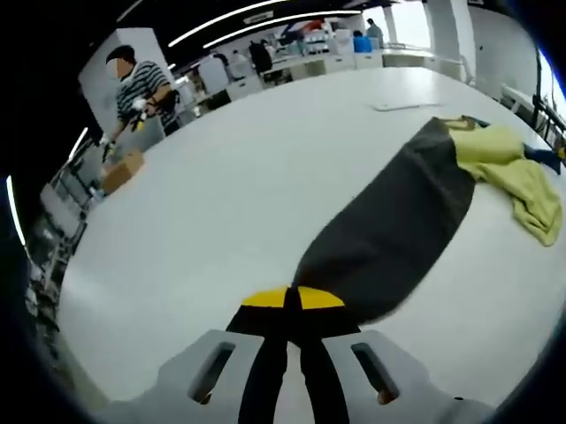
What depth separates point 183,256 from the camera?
0.254 meters

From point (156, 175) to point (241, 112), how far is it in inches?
15.28

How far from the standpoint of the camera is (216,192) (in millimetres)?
328

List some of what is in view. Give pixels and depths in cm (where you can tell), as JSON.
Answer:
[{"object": "dark grey sleeve", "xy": [389, 230]}, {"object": "thin pale strip", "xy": [405, 107], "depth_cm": 34.9}]

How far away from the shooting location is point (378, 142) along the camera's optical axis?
0.281 meters

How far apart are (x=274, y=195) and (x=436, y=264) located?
22.7cm

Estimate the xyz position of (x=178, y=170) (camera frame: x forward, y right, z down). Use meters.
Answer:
(0.470, -0.329, -0.109)

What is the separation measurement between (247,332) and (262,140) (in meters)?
0.397

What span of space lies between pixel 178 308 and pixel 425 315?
291 mm

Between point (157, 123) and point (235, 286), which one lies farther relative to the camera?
point (157, 123)

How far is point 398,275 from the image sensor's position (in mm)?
130

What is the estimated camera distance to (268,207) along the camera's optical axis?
260 millimetres

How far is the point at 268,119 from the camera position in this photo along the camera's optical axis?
48.3 centimetres

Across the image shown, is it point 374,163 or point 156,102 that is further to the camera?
point 156,102

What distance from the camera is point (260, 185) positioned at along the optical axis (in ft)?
0.975

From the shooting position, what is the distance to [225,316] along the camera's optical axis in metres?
0.175

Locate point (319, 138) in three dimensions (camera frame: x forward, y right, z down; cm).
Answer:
(33.7, 5.5, -13.3)

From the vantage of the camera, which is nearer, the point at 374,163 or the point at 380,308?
the point at 380,308
